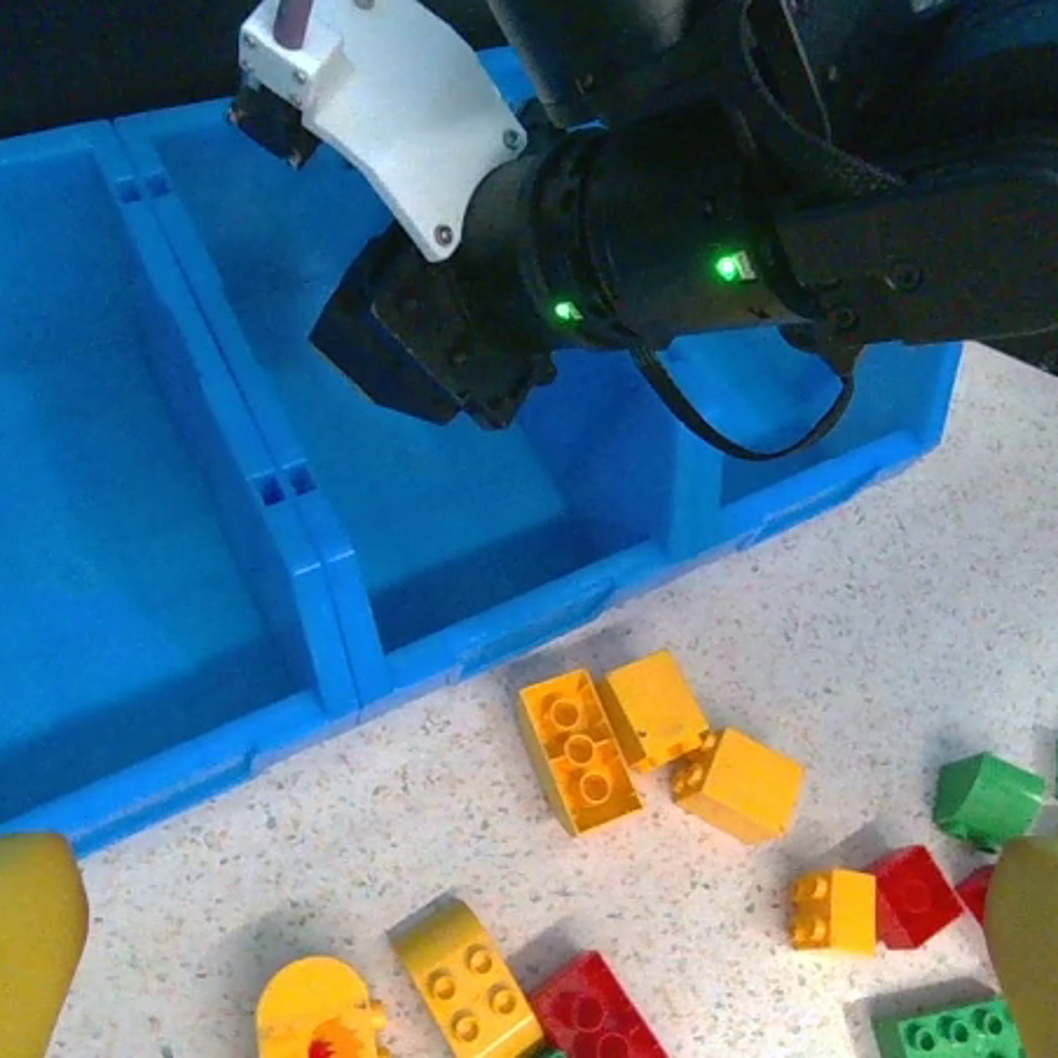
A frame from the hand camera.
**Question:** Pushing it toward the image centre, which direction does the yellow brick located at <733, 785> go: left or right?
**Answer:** left

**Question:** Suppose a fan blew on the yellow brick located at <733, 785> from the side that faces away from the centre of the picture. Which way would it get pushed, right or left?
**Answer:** left

